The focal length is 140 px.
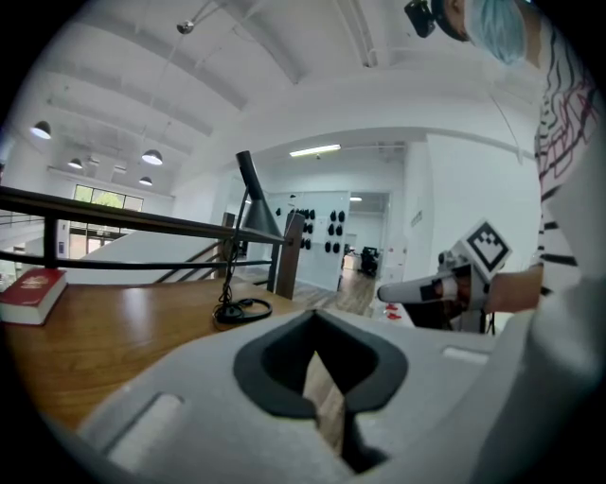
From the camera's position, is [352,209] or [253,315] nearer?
[253,315]

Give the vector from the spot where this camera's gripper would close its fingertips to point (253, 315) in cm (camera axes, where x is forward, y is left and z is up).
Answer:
(30.7, 18.9, -19.8)

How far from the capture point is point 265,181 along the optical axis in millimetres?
4132

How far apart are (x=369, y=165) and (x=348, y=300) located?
3.13 m

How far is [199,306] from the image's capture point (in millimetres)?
402

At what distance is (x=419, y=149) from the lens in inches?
48.88

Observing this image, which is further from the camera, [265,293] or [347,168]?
[347,168]

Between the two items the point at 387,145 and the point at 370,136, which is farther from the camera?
the point at 387,145

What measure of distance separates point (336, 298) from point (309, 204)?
239.1cm

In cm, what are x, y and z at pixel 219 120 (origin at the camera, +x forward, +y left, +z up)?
(269.7, 231.7, 307.3)

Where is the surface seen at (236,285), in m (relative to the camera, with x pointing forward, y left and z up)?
(0.682, 0.380, -0.249)

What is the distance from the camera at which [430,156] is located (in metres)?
0.92

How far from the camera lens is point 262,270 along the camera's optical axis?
13.587ft

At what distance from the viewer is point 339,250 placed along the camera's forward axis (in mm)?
3306

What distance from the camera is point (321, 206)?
355.7 cm

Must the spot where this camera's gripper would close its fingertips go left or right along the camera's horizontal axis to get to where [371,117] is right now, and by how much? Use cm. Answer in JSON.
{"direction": "right", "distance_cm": 62.3}

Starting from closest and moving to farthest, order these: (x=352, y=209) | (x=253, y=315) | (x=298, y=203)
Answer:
(x=253, y=315) → (x=298, y=203) → (x=352, y=209)

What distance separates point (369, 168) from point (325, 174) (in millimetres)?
1129

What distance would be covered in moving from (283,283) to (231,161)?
231.0cm

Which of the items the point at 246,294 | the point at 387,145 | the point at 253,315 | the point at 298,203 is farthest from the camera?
the point at 298,203

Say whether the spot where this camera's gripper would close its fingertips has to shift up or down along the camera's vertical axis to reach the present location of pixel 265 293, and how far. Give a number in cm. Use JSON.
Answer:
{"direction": "down", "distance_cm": 21.9}

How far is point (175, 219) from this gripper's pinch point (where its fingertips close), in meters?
0.78

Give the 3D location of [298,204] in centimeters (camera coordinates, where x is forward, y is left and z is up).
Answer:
(382.4, 27.0, 93.3)

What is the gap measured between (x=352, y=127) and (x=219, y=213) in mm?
3134

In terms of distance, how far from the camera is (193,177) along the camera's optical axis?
3388mm

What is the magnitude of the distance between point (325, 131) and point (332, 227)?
2283 mm

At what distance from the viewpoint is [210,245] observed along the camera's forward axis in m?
2.04
